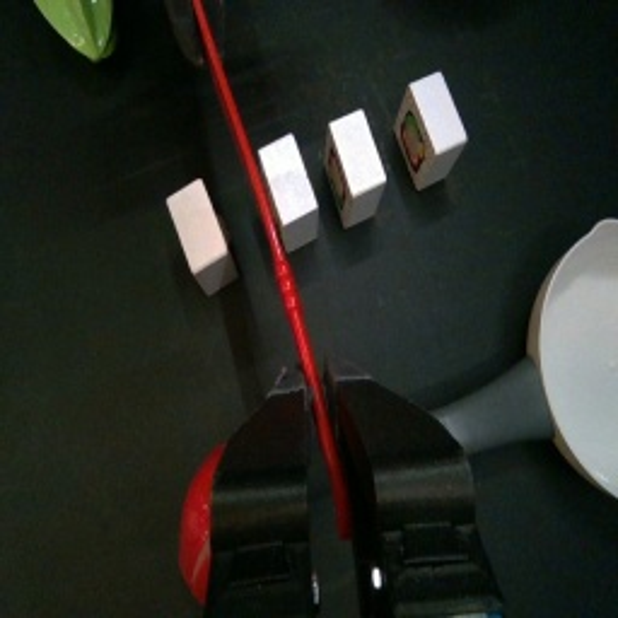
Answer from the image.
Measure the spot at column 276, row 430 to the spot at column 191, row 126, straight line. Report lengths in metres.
0.215 metres
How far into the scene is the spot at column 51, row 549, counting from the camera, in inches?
7.7 inches
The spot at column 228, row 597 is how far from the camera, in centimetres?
6.6 centimetres
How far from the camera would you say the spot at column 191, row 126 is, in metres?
0.254 metres
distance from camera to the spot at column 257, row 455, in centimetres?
7.8 centimetres
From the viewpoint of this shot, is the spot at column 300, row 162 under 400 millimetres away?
yep
